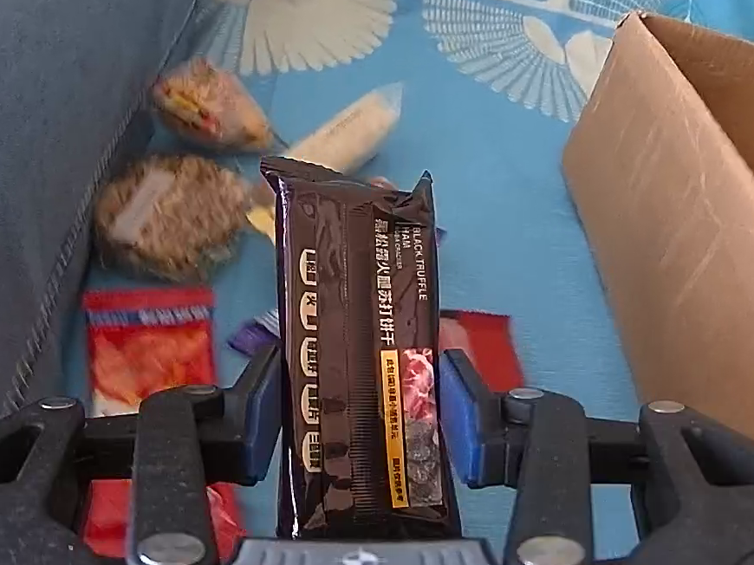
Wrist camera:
The physical width of the striped wrapped snack at <204, 106> comes out to 6.7 cm.
The depth of the striped wrapped snack at <204, 106> is 35.5 cm.
Checking the pale stick pack at <349, 131> against the round brown biscuit pack at <168, 218>, the one with less depth is the round brown biscuit pack.
In the depth comparison of the dark brown cracker pack at <359, 321> and the open cardboard box at <671, 218>, the closer one is the dark brown cracker pack.
From the lens, the red packet at <150, 347> is about 27.5 cm away.
